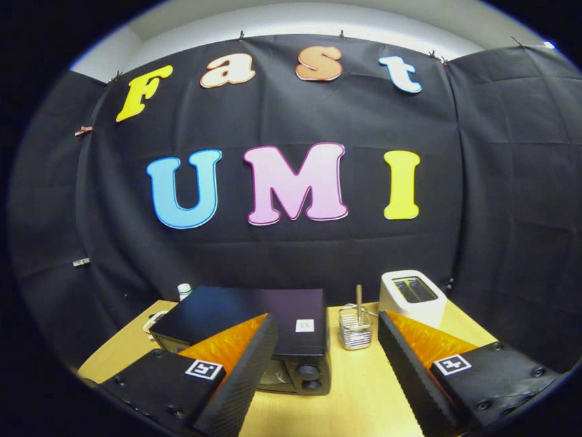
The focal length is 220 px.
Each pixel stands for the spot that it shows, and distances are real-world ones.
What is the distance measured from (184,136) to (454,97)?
1348 mm

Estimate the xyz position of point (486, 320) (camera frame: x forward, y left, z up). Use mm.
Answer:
(618, -914, -575)

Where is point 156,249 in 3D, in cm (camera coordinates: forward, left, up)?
(83.2, 60.4, -14.5)

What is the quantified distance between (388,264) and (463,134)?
840 millimetres

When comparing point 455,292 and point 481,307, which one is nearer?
point 481,307

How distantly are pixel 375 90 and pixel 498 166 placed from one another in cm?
68.8

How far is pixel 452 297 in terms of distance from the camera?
0.85 metres

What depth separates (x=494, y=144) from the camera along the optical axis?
0.60 metres

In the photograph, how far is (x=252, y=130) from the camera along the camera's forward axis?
0.79m

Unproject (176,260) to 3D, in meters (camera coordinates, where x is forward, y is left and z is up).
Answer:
(0.844, 0.507, -0.199)

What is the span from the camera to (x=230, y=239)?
0.84 metres

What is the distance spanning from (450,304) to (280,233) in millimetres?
674

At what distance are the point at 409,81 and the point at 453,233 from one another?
2.960 feet

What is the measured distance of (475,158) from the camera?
723 millimetres

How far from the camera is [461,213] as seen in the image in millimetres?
829

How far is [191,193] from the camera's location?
32.19 inches

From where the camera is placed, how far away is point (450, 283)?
0.87 metres

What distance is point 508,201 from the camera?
581 mm

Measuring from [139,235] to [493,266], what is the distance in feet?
5.21
